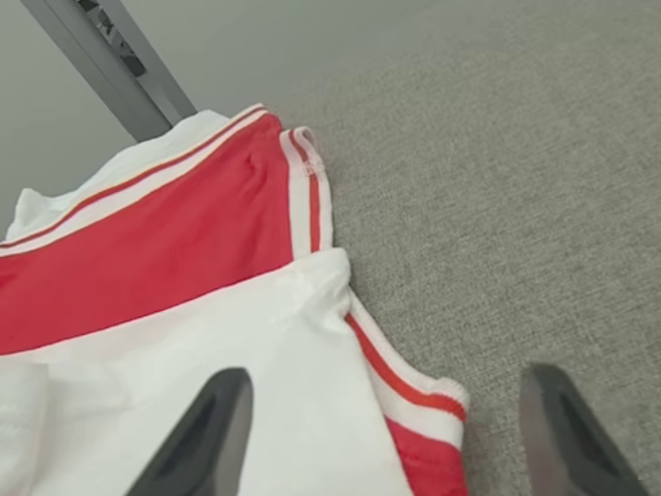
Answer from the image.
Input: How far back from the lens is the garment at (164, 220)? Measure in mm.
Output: 280 millimeters
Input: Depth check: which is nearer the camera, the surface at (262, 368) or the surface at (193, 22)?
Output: the surface at (262, 368)
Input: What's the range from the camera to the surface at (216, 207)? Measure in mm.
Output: 267 millimeters
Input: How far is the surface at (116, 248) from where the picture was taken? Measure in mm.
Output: 283 millimeters
